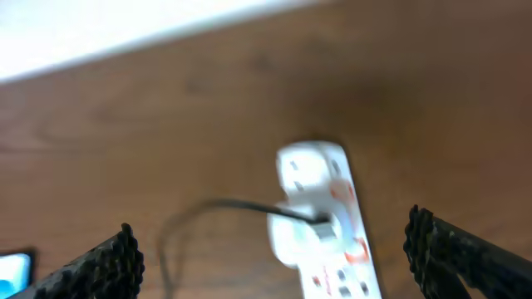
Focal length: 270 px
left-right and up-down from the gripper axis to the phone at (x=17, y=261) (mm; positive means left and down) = 301, 190
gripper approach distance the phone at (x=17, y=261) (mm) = 166
